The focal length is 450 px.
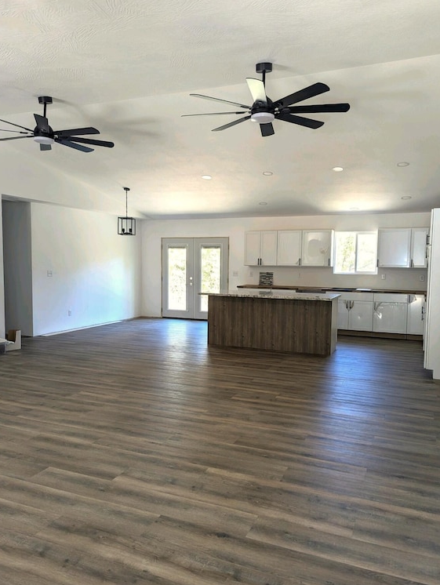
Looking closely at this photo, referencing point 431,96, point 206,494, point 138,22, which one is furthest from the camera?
point 431,96

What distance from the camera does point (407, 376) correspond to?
19.2 ft

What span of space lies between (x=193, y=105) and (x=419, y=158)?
3516mm

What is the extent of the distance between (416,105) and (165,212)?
653cm

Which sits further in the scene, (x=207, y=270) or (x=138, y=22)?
(x=207, y=270)

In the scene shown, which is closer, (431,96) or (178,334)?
(431,96)

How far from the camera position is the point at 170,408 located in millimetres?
4402

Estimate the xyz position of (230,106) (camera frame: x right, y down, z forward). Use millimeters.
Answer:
(136, -2327, 5690)

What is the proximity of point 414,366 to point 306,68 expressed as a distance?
167 inches

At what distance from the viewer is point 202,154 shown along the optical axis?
24.4ft

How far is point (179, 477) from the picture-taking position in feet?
9.79

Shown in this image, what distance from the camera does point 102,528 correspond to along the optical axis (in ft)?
7.85

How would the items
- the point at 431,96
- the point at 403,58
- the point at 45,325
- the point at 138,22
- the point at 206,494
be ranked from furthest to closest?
1. the point at 45,325
2. the point at 431,96
3. the point at 403,58
4. the point at 138,22
5. the point at 206,494

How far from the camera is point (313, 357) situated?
7.05 meters

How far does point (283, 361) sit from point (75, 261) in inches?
200

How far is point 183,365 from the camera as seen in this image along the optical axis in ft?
20.8

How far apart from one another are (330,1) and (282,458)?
325 centimetres

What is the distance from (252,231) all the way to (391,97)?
5.17 m

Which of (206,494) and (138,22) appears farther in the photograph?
(138,22)

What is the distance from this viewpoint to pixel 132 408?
440cm

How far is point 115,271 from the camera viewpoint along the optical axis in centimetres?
1078

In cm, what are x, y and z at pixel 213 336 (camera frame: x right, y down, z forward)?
(-11, 77, 800)

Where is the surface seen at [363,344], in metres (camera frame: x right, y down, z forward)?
(2.59, 0.94, 8.24)
